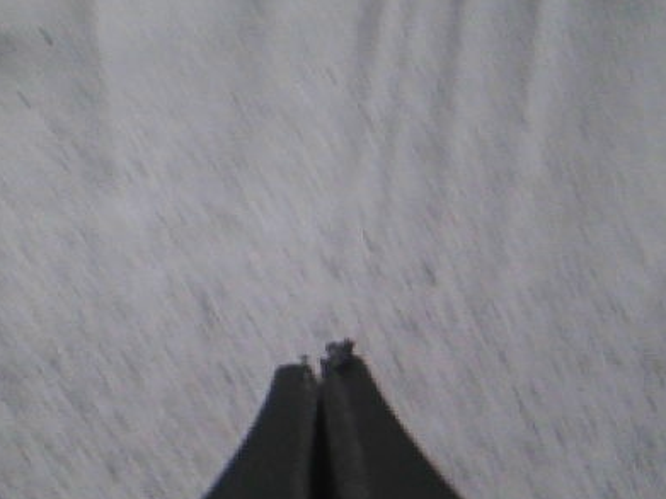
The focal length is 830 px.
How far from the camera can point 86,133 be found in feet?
1.129

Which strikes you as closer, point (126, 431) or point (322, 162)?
point (126, 431)

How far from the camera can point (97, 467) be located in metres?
0.198

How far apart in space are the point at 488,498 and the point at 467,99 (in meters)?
0.225

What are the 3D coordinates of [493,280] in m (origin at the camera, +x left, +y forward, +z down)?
(-0.049, 0.259, 0.009)

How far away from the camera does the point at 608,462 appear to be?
199 mm

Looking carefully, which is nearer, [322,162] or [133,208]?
[133,208]

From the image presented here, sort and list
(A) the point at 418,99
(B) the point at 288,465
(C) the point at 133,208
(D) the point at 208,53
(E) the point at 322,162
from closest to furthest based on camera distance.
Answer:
(B) the point at 288,465
(C) the point at 133,208
(E) the point at 322,162
(A) the point at 418,99
(D) the point at 208,53

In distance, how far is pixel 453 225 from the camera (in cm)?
28.6

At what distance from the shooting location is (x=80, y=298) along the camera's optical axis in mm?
249

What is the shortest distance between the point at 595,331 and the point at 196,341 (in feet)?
0.367

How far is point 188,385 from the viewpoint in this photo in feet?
0.720

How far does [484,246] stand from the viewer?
0.275 m

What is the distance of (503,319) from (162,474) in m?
0.105

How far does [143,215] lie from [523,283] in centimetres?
13.0

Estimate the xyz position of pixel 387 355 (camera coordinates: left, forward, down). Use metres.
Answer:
(-0.015, 0.229, 0.029)

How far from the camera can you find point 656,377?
8.80 inches

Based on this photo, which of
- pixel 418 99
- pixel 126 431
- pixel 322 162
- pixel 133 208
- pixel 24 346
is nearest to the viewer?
pixel 126 431

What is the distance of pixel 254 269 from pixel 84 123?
0.136 meters

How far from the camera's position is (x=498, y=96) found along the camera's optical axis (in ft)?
1.249

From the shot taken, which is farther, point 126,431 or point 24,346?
point 24,346

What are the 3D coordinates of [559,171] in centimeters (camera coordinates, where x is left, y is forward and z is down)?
(-8.7, 31.9, -3.0)

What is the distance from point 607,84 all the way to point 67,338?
0.912ft
